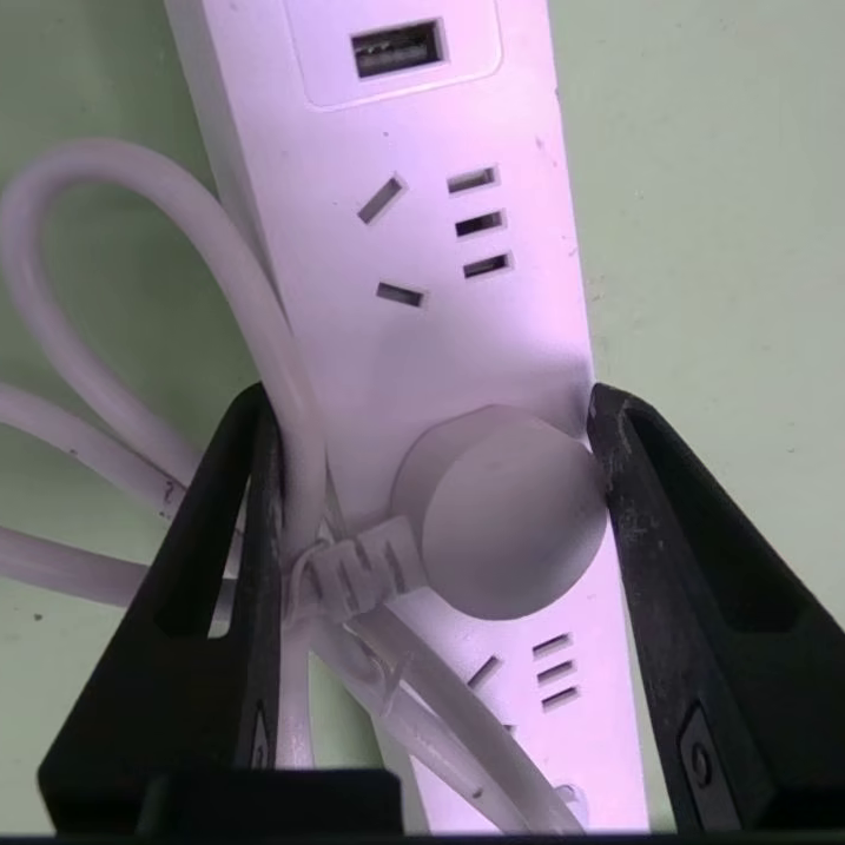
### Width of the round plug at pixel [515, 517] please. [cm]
About 3.4 centimetres, judging by the image.

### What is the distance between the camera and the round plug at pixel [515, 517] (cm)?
The round plug at pixel [515, 517] sits about 12.8 centimetres away.

